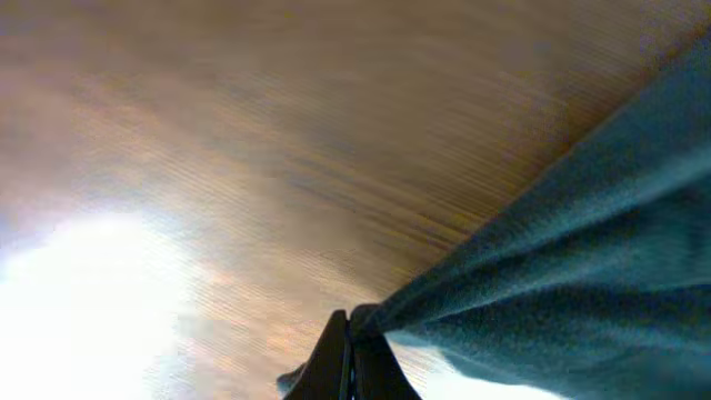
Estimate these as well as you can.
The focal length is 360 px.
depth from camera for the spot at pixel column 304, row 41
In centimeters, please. I'd estimate 17.3 centimeters.
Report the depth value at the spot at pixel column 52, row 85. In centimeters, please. It's 18.4 centimeters away.
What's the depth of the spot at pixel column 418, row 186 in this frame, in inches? Depth: 6.9 inches.
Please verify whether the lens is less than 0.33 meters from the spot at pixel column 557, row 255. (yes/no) yes
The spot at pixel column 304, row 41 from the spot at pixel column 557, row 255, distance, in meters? My estimate is 0.157 meters.
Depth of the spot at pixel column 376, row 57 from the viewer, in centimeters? The depth is 17.1 centimeters.
